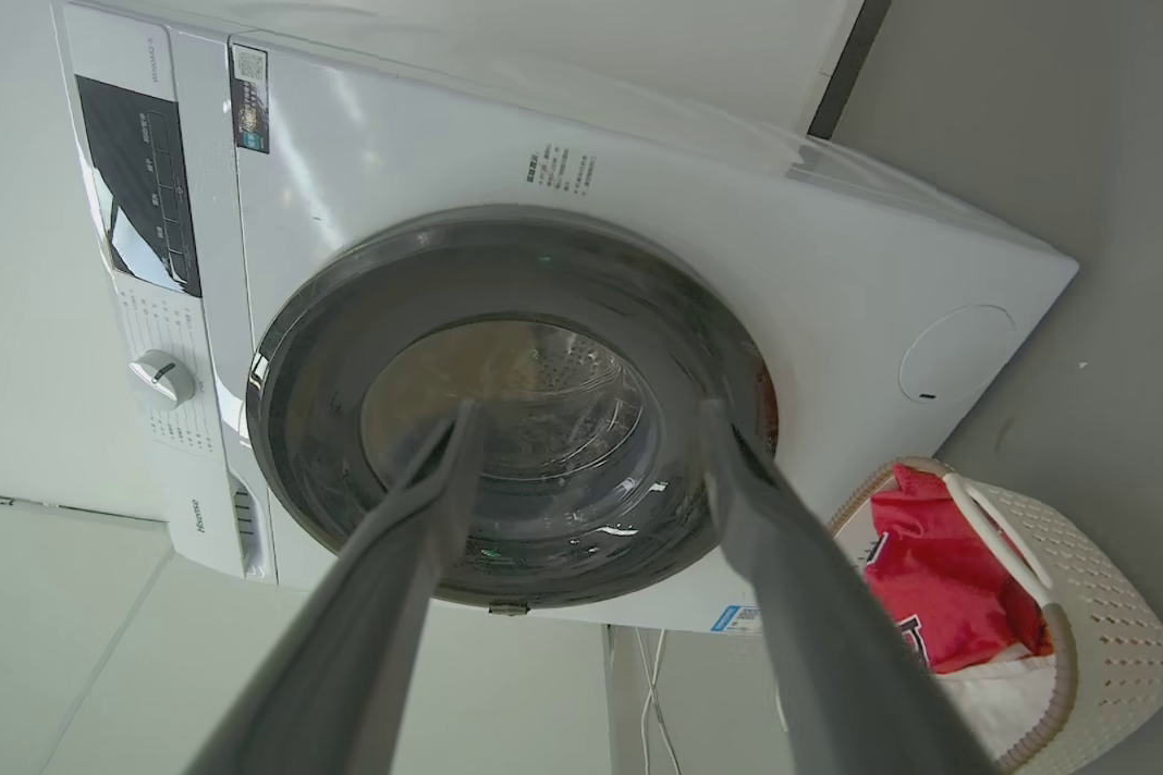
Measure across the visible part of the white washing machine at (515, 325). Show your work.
Actual span ≈ 80.6 cm
Edges: (109, 273), (985, 387)
Span in the image = √((985 − 109)² + (387 − 273)²) = 883 px
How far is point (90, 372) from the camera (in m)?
1.05
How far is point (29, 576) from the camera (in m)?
1.06
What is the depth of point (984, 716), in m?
0.40
